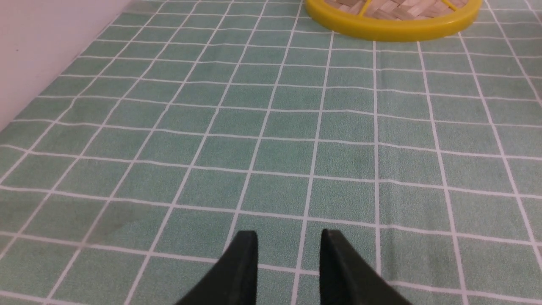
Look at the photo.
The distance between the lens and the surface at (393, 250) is 228 millimeters.
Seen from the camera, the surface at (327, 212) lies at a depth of 250 millimeters.
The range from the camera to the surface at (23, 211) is 264 millimeters.
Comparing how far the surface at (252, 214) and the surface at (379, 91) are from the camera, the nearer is the surface at (252, 214).
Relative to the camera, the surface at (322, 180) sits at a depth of 270 millimeters.
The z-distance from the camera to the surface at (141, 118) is 333 millimeters.
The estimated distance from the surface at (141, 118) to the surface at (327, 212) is 185 millimeters.
